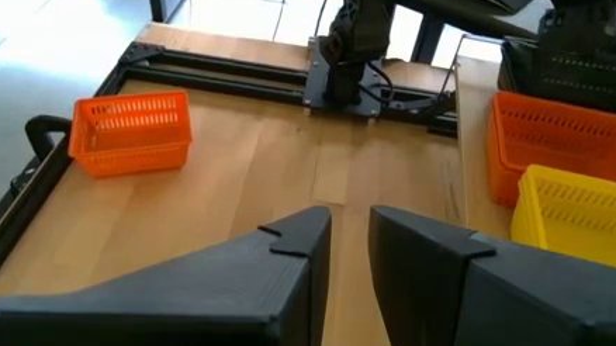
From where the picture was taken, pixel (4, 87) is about 1.96m away.
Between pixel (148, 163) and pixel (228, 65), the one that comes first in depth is pixel (148, 163).
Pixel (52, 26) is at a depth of 2.34m.
